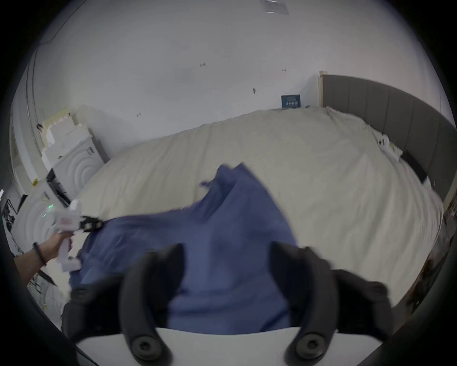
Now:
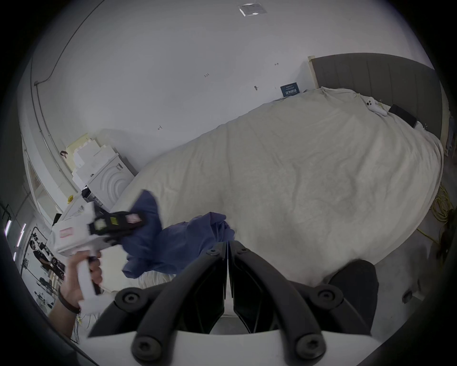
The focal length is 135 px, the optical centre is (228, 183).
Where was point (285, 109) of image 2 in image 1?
[282, 124]
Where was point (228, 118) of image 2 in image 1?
[215, 118]
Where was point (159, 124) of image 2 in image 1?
[139, 111]
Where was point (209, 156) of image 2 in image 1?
[178, 166]
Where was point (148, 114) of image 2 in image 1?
[130, 97]
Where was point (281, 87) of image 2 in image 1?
[282, 96]
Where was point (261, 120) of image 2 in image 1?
[252, 131]
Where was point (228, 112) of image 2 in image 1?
[217, 112]
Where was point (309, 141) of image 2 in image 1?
[310, 181]
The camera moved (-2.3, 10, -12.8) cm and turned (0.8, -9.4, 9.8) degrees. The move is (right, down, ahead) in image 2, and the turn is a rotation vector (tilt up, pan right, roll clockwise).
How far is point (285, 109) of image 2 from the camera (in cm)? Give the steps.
Same point in image 1: (282, 124)
Lens distortion: too large to triangulate
Depth by eye ~ 71.0 cm
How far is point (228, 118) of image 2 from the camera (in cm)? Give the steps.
Same point in image 1: (215, 118)
Lens distortion: too large to triangulate
Depth by eye ~ 115.7 cm
